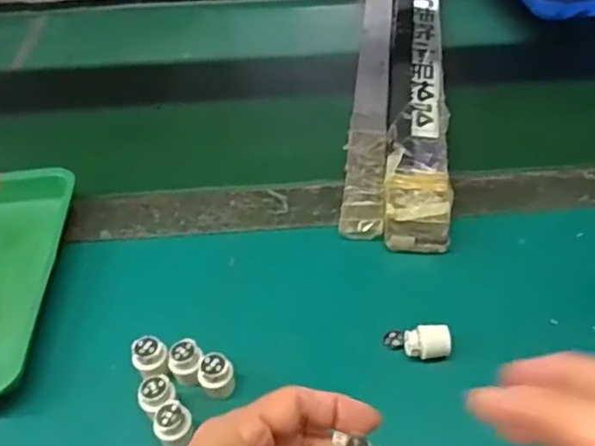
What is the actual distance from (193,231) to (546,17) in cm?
49.7

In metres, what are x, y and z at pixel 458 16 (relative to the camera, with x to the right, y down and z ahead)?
(0.195, -0.250, 0.746)

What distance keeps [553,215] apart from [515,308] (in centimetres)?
10.3

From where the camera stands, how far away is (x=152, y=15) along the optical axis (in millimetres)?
814

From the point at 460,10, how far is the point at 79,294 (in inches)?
22.14

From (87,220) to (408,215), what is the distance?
265 mm

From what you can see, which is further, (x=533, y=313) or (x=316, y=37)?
(x=316, y=37)

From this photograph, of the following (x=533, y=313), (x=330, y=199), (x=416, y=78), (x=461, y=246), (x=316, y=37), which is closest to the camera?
(x=533, y=313)

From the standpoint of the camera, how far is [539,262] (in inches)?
17.95

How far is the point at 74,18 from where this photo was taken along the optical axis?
0.805 metres

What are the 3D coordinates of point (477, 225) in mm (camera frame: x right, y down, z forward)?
(143, 2, 486)

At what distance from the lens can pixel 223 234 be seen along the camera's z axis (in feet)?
1.654

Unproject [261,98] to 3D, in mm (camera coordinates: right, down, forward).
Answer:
(-39, -134, 671)

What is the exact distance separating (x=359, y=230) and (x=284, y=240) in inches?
2.37

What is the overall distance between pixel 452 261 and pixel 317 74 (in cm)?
29.4

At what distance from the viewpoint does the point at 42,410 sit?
0.402 m

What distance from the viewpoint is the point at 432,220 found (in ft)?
1.499

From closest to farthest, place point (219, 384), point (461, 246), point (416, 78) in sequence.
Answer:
point (219, 384), point (461, 246), point (416, 78)

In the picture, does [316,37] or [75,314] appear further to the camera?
[316,37]

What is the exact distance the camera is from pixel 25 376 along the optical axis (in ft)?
1.367

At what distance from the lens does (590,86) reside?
0.647m

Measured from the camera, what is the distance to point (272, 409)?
292 millimetres

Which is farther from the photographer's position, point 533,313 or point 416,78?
point 416,78
